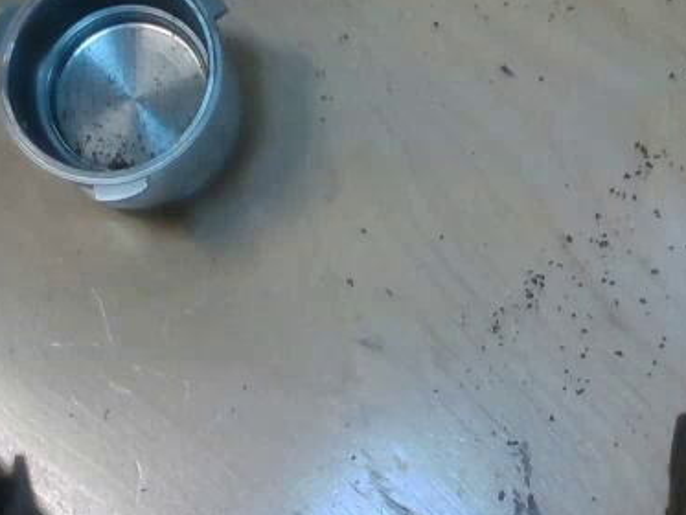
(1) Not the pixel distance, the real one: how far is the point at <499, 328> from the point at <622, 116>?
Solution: 2.7 inches.
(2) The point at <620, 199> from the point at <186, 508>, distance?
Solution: 5.6 inches.
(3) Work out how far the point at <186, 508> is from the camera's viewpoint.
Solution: 11.6 inches.
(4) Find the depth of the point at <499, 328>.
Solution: 11.7 inches.
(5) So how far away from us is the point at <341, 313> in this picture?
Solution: 12.0 inches.
